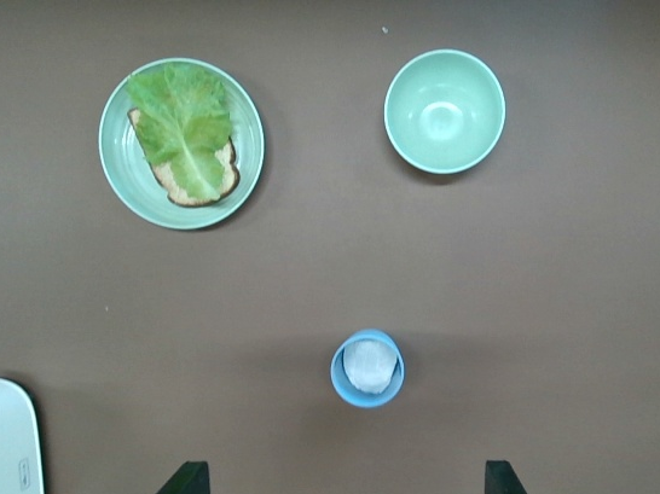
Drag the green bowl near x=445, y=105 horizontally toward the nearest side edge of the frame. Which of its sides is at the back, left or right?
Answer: left
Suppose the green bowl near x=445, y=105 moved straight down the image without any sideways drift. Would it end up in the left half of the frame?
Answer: no
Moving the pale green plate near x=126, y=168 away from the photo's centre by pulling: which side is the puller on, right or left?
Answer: left
